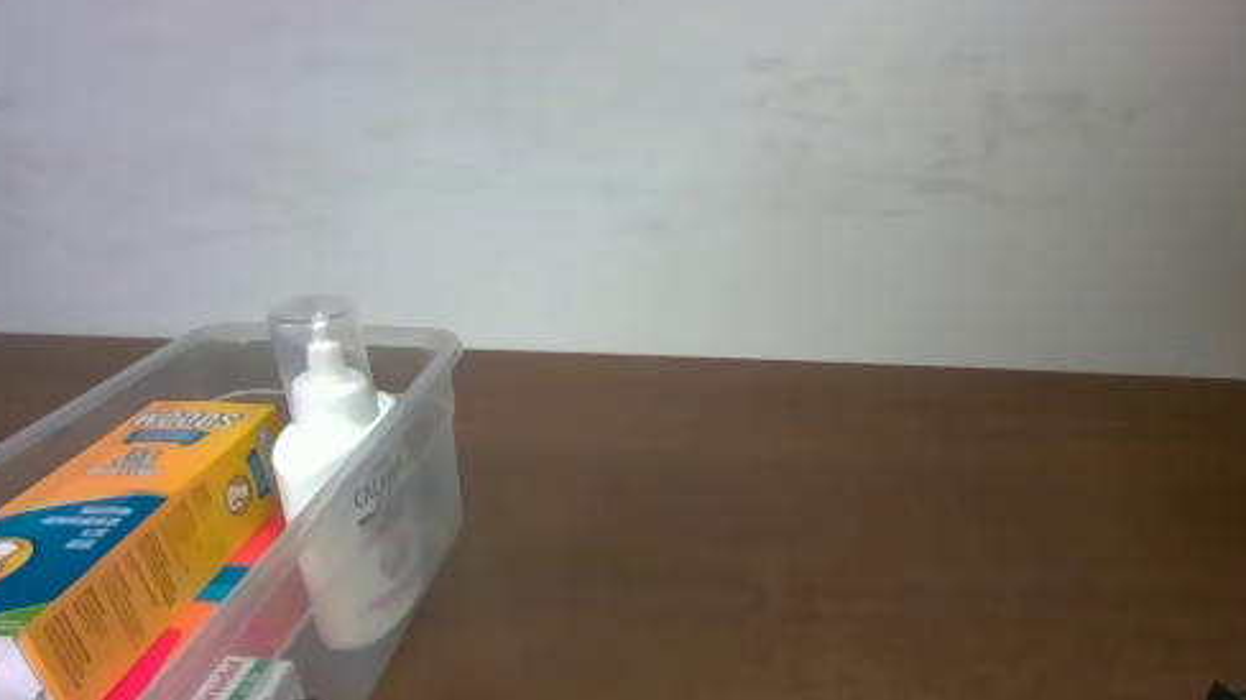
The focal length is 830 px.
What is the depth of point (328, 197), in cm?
59.8
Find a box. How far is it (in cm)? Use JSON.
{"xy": [57, 588], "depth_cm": 25.7}
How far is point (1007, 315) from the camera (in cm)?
59.9
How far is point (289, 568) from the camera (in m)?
0.26
